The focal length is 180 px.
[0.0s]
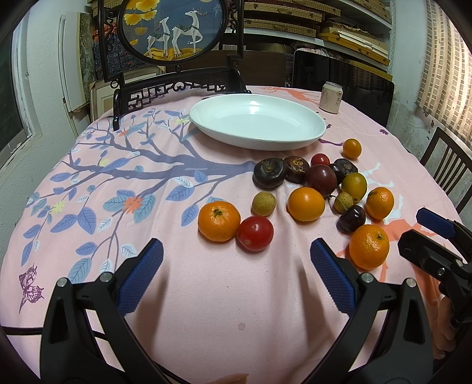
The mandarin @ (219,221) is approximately 36 millimetres in width.
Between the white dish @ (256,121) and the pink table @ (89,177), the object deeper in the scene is the white dish.
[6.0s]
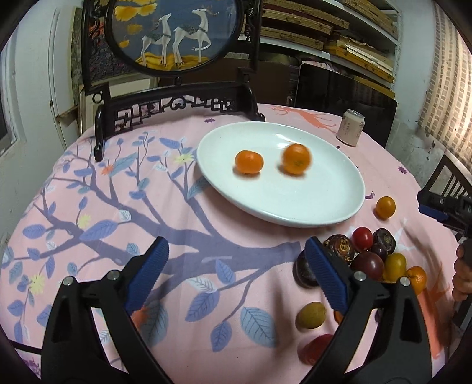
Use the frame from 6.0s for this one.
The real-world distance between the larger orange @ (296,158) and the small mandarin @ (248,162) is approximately 78 millimetres.
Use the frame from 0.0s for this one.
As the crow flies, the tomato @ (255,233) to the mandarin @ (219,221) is 32 millimetres.
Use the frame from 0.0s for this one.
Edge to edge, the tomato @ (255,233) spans 30 millimetres.
